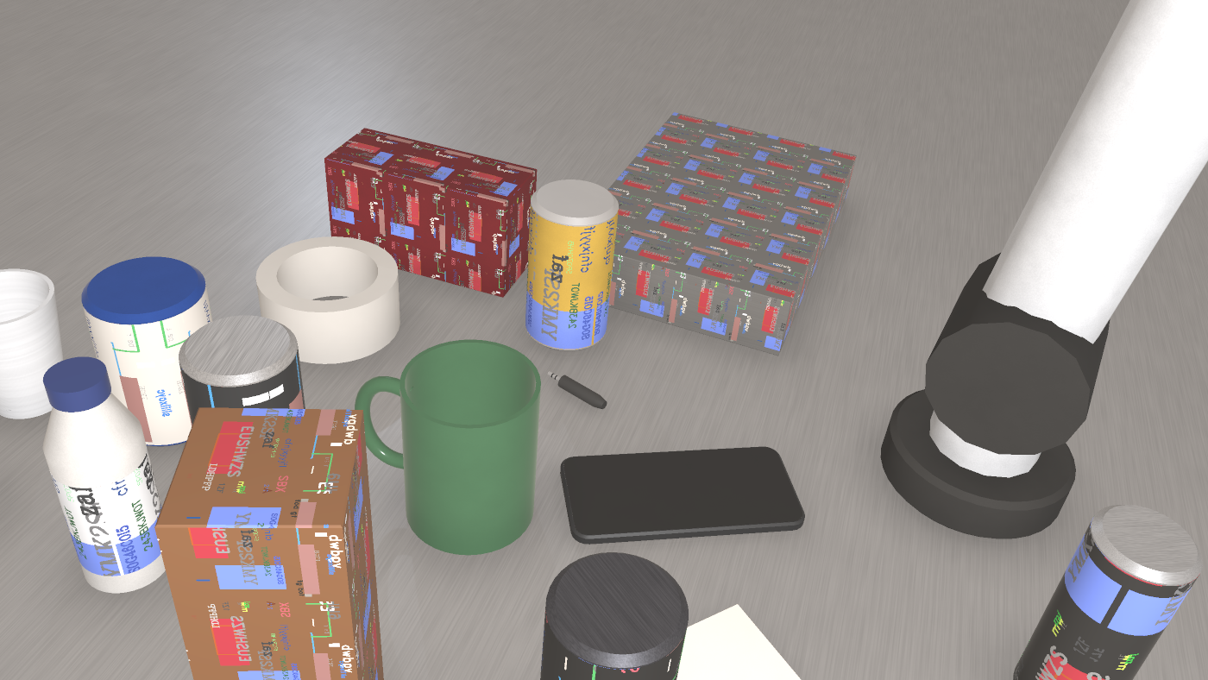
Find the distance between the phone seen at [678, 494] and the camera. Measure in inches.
27.3 inches

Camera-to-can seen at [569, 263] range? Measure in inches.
30.3 inches

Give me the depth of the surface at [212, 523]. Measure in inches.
15.5 inches

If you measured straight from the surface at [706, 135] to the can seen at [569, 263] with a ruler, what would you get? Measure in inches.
13.2 inches

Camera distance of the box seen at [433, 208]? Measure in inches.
33.3 inches

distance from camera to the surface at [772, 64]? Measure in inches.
53.2 inches

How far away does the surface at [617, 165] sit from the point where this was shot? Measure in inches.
42.8 inches

